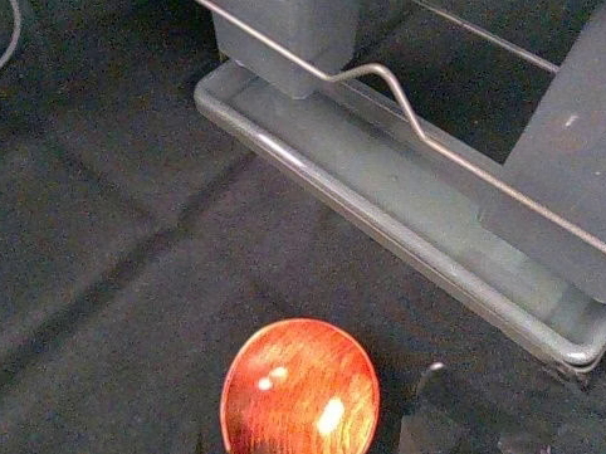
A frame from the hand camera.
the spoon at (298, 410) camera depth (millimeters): 189
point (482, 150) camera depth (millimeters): 285
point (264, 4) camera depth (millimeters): 202
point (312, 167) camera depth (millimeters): 255
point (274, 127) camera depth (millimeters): 275
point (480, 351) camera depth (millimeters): 224
